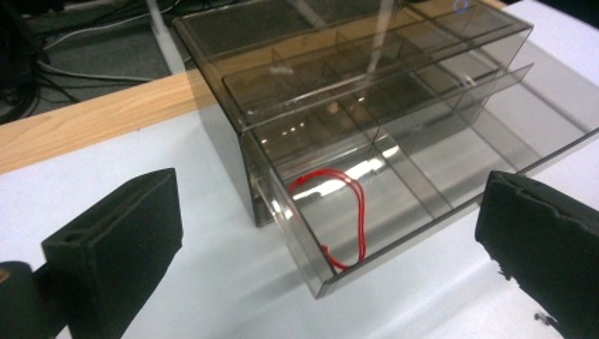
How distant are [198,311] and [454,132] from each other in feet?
0.878

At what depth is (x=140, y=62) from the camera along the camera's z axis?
1.380 meters

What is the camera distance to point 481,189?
0.261m

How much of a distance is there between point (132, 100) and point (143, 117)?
3.4 centimetres

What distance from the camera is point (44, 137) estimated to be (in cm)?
31.0

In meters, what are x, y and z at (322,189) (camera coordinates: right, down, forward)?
(0.018, 0.016, 0.244)

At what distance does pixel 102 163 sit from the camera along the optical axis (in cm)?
26.8

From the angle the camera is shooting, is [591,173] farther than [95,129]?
No

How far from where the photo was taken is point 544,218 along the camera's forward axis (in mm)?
66

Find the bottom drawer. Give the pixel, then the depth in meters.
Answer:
(396, 205), 0.250 meters

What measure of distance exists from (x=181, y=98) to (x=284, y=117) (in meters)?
0.232

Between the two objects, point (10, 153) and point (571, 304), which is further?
point (10, 153)

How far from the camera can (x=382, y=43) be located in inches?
8.22

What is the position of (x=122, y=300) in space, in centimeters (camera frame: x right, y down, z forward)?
(-3.8, 2.8, 6.5)

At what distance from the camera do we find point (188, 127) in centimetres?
29.5

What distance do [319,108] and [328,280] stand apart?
3.73 inches

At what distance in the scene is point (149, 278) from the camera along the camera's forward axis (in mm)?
74

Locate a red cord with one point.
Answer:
(362, 213)

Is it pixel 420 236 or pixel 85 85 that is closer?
pixel 420 236
